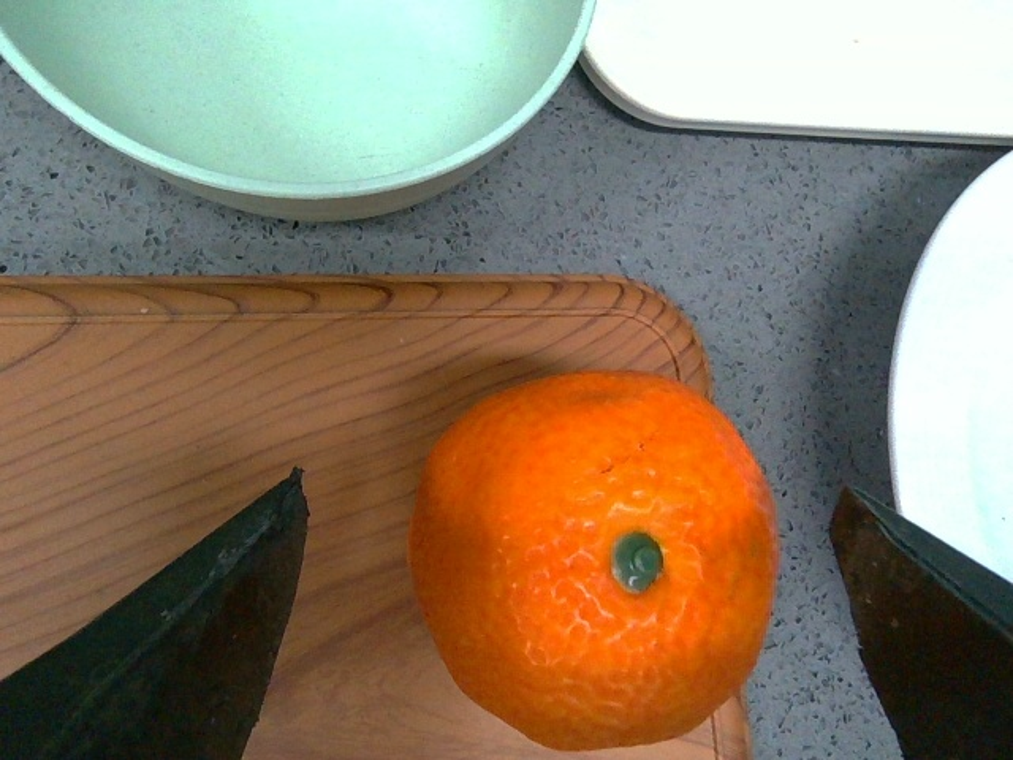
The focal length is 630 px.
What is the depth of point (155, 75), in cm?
16.4
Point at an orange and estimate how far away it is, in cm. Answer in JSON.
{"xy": [592, 537], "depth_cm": 9.8}
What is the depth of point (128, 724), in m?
0.061
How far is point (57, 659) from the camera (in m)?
0.064
